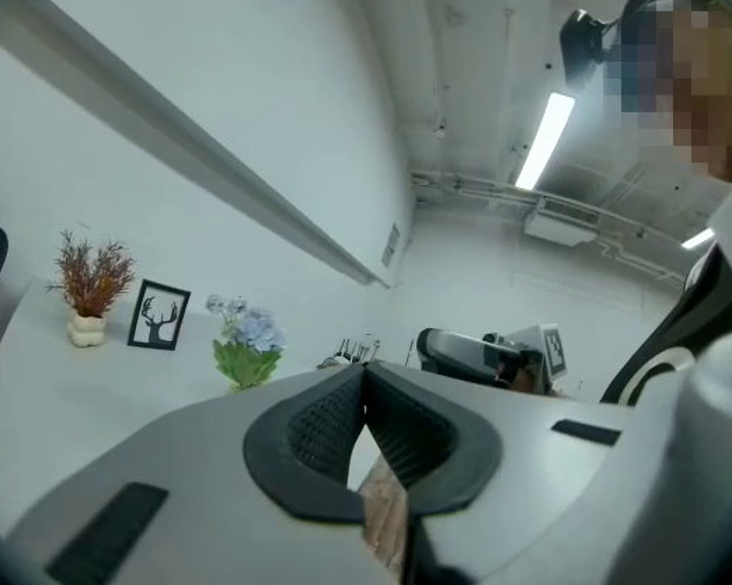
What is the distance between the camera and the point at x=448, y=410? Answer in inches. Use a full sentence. The point at x=448, y=410 appears at a camera distance of 2.6 in.
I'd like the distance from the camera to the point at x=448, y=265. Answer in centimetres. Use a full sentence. The z-distance from the camera to the point at x=448, y=265 is 311.5 cm.
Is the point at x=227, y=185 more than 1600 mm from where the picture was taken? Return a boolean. False
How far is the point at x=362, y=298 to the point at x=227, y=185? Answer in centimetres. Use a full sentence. The Euclidean distance from the point at x=362, y=298 to the point at x=227, y=185 measures 211.7 cm.
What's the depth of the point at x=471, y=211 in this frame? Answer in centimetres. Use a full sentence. From the viewpoint of this photo, the point at x=471, y=211 is 311.6 cm away.
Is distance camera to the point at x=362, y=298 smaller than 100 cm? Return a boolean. False
